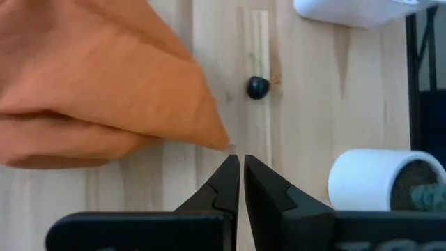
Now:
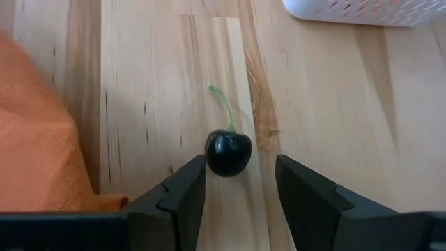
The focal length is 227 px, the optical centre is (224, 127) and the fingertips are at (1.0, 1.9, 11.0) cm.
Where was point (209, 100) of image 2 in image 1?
[248, 59]
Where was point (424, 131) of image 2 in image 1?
[361, 94]
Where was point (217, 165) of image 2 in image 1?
[251, 93]
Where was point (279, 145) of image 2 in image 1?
[280, 89]
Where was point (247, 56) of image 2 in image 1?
[270, 35]
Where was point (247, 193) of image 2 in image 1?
[263, 110]
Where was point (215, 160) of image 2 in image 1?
[252, 89]
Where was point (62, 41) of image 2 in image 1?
[173, 11]
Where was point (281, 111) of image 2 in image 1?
[284, 71]
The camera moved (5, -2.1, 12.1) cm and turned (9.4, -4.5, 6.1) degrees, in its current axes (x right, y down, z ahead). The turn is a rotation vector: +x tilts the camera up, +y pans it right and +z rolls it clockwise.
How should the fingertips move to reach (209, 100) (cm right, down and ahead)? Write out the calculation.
Match in image 1: (248, 59)
Lens distortion: small
Without the rotation = (248, 59) rotated by (-9.4, 4.5, -6.1) degrees = (260, 94)
Disparity in x = 260 - 209 = 51 px
Pixels from centre = 260 - 224 = 36 px
Depth = (focal length * move right - pixels from centre * move ahead) / disparity = (227 * 5 - 36 * 12.1) / 51 = (1135 - 435.6) / 51 = 699.4 / 51 = 13.7 cm
Right of the camera = (x - centre x) * depth / focal length = (209 - 224) * 13.7 / 227 = -0.9 cm
Down from the camera = (y - centre y) * depth / focal length = (100 - 127) * 13.7 / 227 = -1.6 cm
From the fingertips = (right, down, depth) - fingertips = (-0.9, -1.6, 13.7) - (1.0, 1.9, 11.0) = (-1.9, -3.5, 2.7) cm
Between the fingers? no
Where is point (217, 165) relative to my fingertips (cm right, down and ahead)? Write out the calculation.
Match in image 1: (251, 93)
Lens distortion: small
Without the rotation = (251, 93) rotated by (-9.4, 4.5, -6.1) degrees = (267, 127)
Disparity in x = 267 - 217 = 50 px
Pixels from centre = 267 - 224 = 43 px
Depth = (focal length * move right - pixels from centre * move ahead) / disparity = (227 * 5 - 43 * 12.1) / 50 = (1135 - 520.3) / 50 = 614.7 / 50 = 12.3 cm
Right of the camera = (x - centre x) * depth / focal length = (217 - 224) * 12.3 / 227 = -0.4 cm
Down from the camera = (y - centre y) * depth / focal length = (165 - 127) * 12.3 / 227 = 2.1 cm
From the fingertips = (right, down, depth) - fingertips = (-0.4, 2.1, 12.3) - (1.0, 1.9, 11.0) = (-1.4, 0.2, 1.3) cm
Between the fingers? maybe
